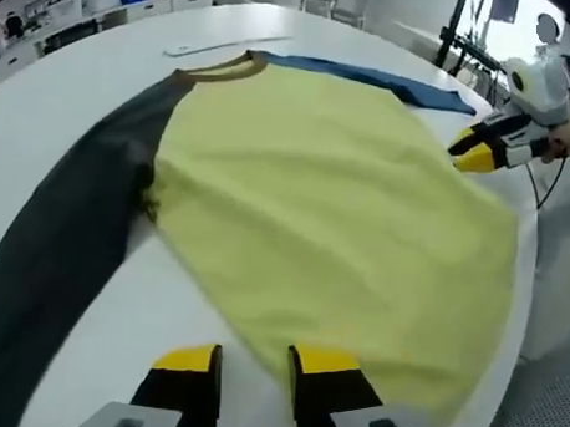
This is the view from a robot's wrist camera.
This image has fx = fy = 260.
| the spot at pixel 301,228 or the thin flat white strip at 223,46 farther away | the thin flat white strip at 223,46 |
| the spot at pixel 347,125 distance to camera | 25.1 centimetres |
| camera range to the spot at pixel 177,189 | 16.5 centimetres |
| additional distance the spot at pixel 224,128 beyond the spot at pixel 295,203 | 4.7 centimetres |
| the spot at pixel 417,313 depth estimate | 13.7 centimetres |
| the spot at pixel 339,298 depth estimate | 13.7 centimetres |
